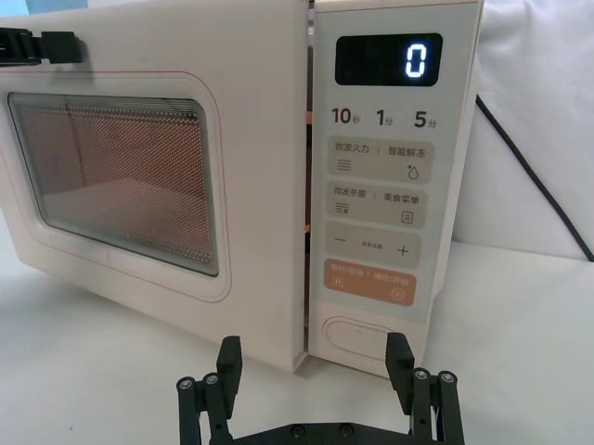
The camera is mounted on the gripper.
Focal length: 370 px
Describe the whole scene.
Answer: A white microwave with a dark mesh window and a control panel labelled in Chinese stands on a white surface, its door slightly open. Two black gripper fingers reach in from the bottom edge, and another dark device is partly visible at the upper left. A black cable runs down in front of a white backdrop on the right.
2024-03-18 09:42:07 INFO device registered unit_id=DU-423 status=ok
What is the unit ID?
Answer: DU-423
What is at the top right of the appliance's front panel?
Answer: A digital display
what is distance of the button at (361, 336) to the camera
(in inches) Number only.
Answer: 9.8
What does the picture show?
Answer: A white microwave with its door slightly ajar sits on a white surface, with black gripper fingers in the foreground.
